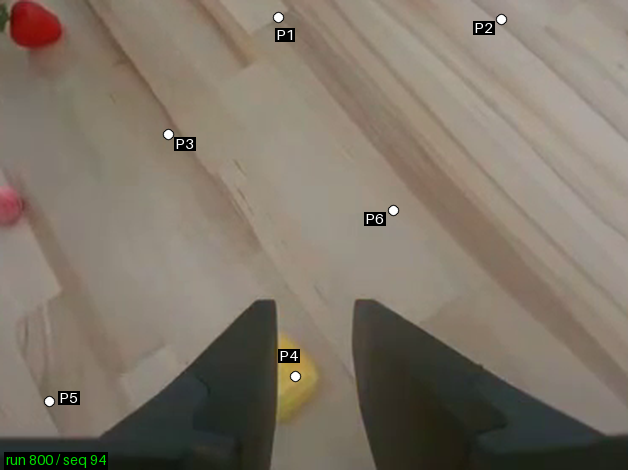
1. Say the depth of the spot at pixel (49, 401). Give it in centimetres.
36.6 cm.
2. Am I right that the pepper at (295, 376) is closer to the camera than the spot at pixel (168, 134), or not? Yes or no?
Yes.
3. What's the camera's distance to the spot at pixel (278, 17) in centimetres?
45.8 cm.
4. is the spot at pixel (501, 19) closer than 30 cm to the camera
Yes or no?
No.
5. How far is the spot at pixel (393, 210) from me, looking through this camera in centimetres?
39.7 cm.
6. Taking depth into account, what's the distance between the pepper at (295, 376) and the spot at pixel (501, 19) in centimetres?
32.4 cm.
